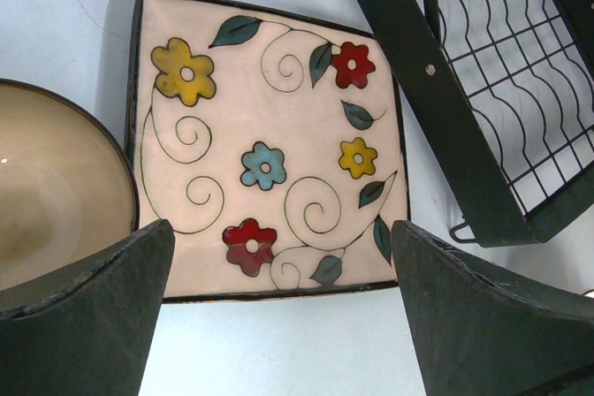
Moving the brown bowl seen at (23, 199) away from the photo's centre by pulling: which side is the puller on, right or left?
Left.
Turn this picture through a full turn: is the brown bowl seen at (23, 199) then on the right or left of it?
Left.
